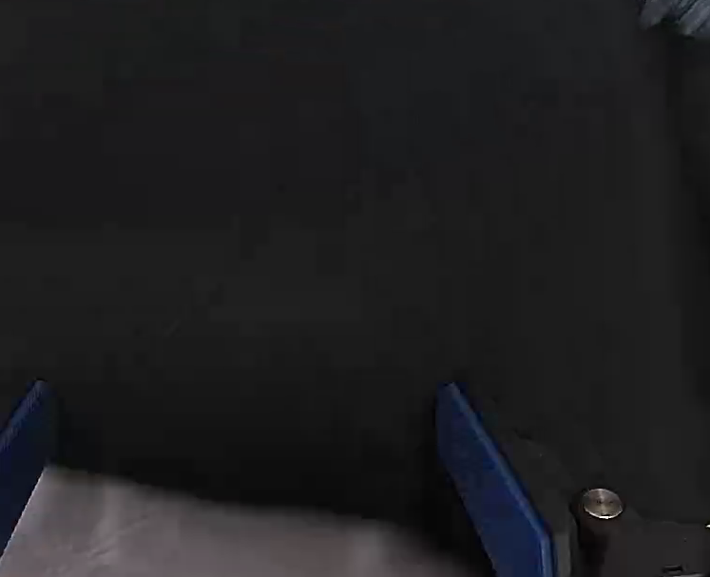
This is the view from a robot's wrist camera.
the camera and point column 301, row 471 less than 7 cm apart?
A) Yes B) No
B
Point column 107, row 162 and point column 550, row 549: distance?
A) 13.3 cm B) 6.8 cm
A
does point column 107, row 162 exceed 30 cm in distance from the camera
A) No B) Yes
A
